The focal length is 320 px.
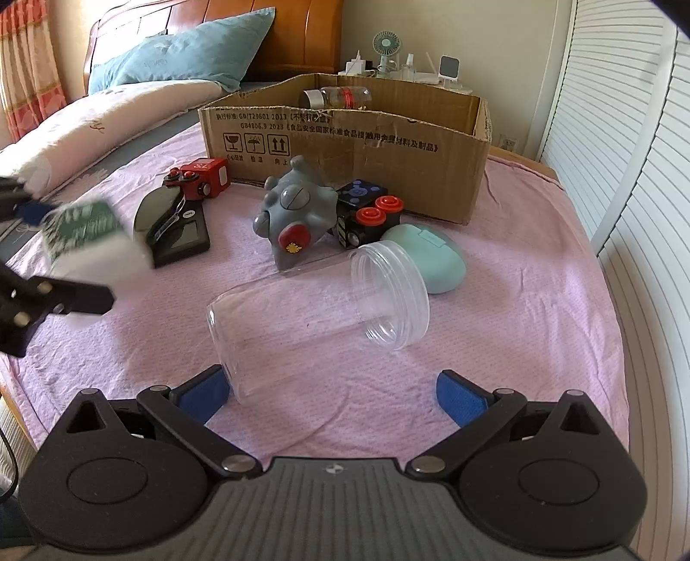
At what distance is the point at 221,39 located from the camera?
0.80 meters

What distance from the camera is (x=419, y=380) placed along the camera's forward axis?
0.15 m

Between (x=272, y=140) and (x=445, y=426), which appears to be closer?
(x=445, y=426)

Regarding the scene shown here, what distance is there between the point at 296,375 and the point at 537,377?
132 millimetres

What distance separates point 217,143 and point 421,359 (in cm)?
25.1

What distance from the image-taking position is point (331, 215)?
0.18 metres

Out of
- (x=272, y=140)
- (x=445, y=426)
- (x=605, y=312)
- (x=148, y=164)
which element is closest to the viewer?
(x=445, y=426)

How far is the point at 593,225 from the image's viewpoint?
546 mm

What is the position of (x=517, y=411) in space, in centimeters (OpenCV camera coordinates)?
(5.1, 3.2, 7.4)

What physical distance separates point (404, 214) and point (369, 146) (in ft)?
0.20

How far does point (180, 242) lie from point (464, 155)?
0.21 meters

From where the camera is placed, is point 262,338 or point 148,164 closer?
point 262,338

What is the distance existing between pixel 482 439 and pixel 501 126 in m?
1.36

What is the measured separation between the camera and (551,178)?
338 mm

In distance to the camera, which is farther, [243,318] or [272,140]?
[272,140]

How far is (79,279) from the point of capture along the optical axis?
12.6cm

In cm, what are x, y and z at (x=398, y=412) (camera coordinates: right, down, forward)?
(3.0, 5.4, 14.0)

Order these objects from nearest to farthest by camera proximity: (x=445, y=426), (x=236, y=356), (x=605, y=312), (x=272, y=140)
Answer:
(x=445, y=426) → (x=236, y=356) → (x=605, y=312) → (x=272, y=140)

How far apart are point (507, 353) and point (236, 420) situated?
0.15 m

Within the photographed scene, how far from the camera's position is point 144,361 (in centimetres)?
15.3

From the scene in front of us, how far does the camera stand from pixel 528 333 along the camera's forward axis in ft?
0.56

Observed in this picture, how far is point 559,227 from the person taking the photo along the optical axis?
252mm

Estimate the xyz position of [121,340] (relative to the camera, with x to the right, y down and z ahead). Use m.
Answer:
(-0.127, 0.026, 0.161)
